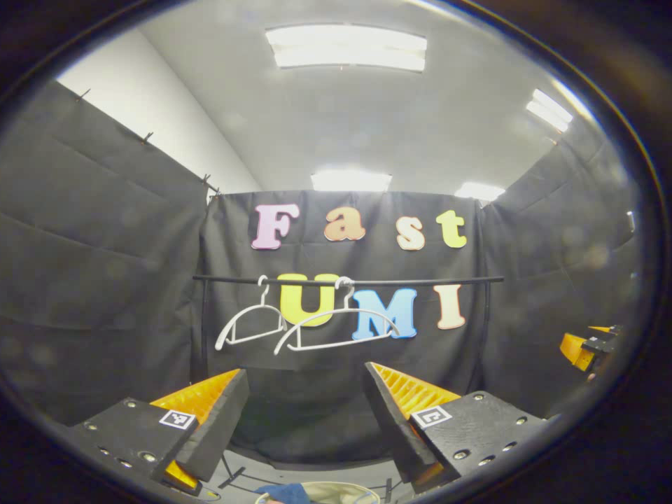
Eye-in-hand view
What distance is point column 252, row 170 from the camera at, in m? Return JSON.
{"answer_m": 2.907}
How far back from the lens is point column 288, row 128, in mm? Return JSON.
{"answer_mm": 2152}
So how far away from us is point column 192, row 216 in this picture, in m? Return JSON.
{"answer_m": 1.176}
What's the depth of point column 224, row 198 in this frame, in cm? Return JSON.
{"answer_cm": 124.8}
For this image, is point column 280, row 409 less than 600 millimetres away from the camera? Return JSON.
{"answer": false}
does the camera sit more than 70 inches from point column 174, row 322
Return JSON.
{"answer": false}
